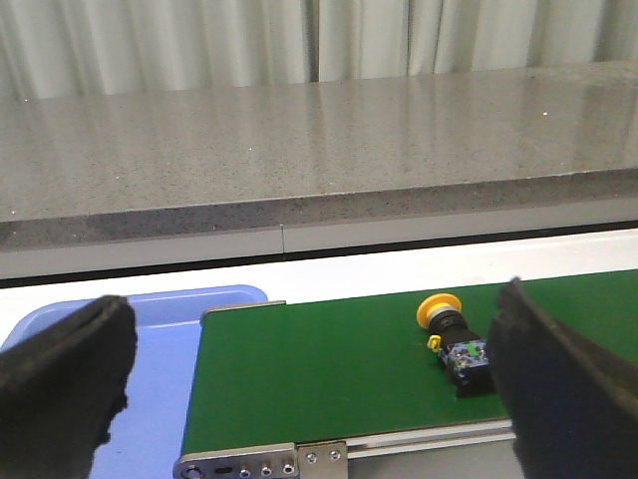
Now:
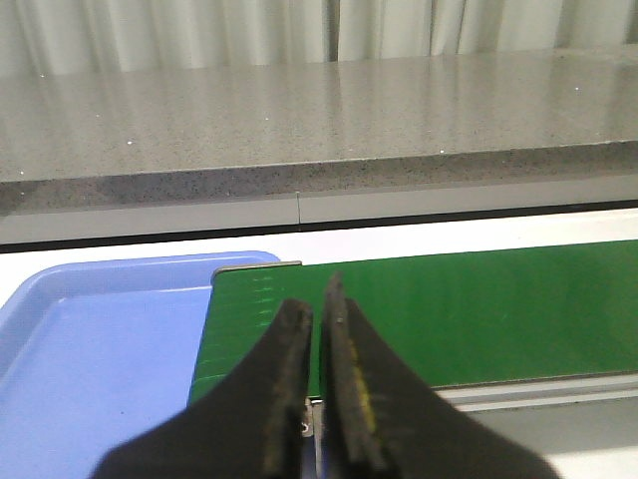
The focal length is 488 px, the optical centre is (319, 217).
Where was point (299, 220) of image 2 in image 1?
[283, 249]
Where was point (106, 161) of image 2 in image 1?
[95, 197]
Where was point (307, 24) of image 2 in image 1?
[288, 48]
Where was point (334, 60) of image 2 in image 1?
[315, 80]
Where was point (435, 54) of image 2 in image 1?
[412, 74]
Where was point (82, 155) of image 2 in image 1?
[71, 191]
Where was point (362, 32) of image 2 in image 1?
[341, 55]
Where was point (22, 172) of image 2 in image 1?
[13, 211]
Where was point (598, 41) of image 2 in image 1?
[568, 61]
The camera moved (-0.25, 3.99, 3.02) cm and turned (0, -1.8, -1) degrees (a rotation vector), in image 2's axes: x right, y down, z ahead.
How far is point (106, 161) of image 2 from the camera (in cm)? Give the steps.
In image 1: (95, 197)
Lens distortion: small
Corrected for the turn = (95, 197) rotated by (0, 1.8, 1) degrees = (114, 194)
Parallax in y = 194 - 161 = 33 px
Pixels from centre = 194 - 217 = -23 px
Depth = (focal length · move down - pixels from centre · move ahead) / parallax = (488 · 3.99 - (-23) · 3.02) / 33 = (1947.12 - (-69.46)) / 33 = 2016.58 / 33 = 61.1 cm
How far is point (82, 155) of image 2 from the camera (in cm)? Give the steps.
In image 1: (71, 191)
Lens distortion: small
Corrected for the turn = (71, 191) rotated by (0, 1.8, 1) degrees = (90, 187)
Parallax in y = 187 - 155 = 32 px
Pixels from centre = 187 - 217 = -30 px
Depth = (focal length · move down - pixels from centre · move ahead) / parallax = (488 · 3.99 - (-30) · 3.02) / 32 = (1947.12 - (-90.6)) / 32 = 2037.72 / 32 = 63.7 cm
